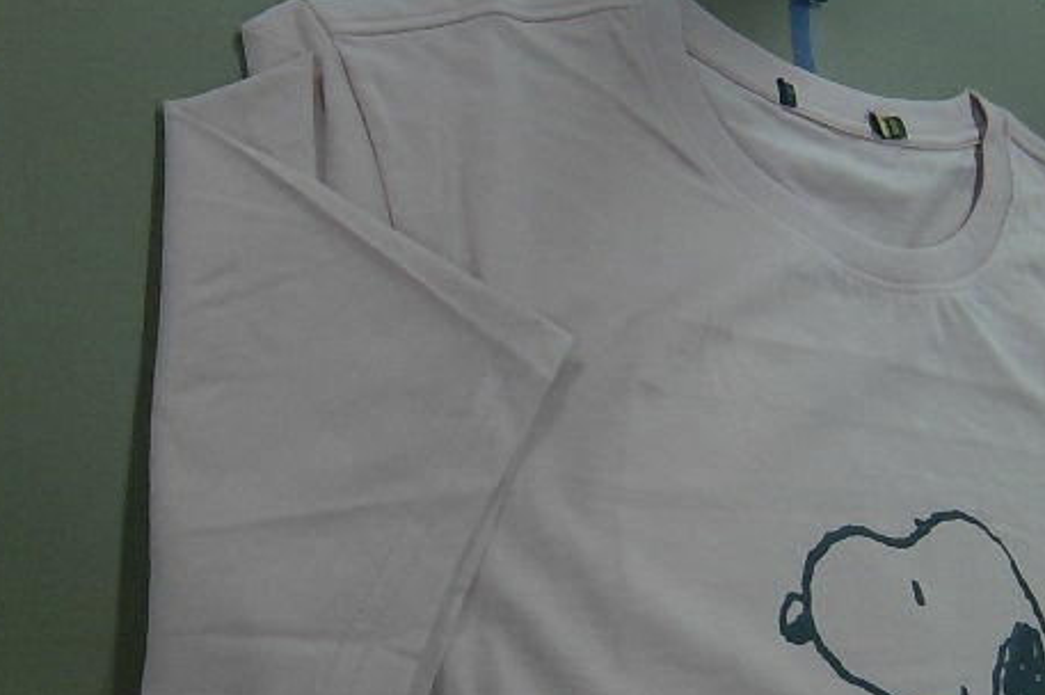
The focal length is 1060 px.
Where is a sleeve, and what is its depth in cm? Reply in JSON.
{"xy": [346, 396], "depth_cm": 28.9}
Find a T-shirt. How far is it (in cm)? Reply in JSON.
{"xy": [703, 467], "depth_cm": 33.4}
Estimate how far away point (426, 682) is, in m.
0.273
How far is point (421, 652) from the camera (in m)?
0.275
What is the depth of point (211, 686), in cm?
24.8
